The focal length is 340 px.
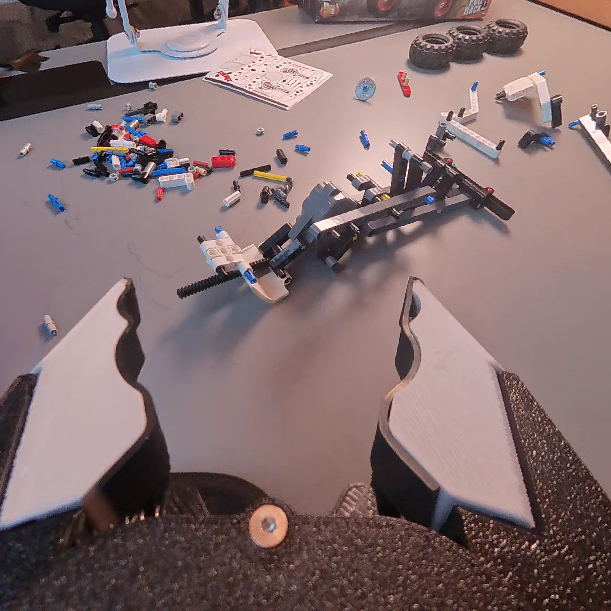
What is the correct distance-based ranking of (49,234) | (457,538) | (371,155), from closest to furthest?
(457,538), (49,234), (371,155)

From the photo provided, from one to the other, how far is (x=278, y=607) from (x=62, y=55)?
2.182 feet

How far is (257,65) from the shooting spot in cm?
44.7

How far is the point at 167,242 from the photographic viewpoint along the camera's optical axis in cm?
27.2

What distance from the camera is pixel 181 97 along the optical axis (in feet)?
1.323

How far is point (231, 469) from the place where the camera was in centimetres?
18.0

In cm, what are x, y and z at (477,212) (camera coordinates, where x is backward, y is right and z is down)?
(-31.0, 14.7, -8.1)

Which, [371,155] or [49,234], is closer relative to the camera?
[49,234]

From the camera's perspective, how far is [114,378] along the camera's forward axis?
0.079 m

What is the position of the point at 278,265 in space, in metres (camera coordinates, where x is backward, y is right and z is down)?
(-0.243, -0.021, -0.028)

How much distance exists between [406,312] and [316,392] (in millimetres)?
102

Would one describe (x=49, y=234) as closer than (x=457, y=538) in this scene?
No

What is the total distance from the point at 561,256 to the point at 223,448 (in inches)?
11.40

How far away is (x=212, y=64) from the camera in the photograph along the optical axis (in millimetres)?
447

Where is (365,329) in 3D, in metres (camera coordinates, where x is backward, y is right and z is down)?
(-0.237, 0.040, 0.016)

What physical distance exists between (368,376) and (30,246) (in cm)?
28.5

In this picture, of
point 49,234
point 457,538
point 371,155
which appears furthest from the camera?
point 371,155

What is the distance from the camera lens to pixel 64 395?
0.242 ft

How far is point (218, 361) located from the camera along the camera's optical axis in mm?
216

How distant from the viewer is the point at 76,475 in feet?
0.192

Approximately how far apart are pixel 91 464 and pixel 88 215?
291 millimetres

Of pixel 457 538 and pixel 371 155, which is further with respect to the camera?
pixel 371 155

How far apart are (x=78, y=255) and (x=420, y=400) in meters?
0.283
